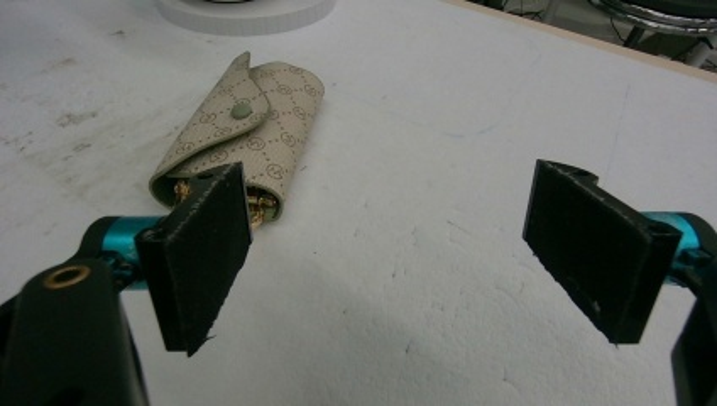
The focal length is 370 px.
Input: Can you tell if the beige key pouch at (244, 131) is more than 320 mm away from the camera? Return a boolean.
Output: False
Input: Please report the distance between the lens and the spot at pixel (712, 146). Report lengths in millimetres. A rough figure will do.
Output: 238 mm
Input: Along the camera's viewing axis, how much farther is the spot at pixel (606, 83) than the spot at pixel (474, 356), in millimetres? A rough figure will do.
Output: 143 mm
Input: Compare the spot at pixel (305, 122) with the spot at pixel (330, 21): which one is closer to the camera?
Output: The spot at pixel (305, 122)
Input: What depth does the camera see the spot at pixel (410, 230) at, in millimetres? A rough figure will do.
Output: 179 mm
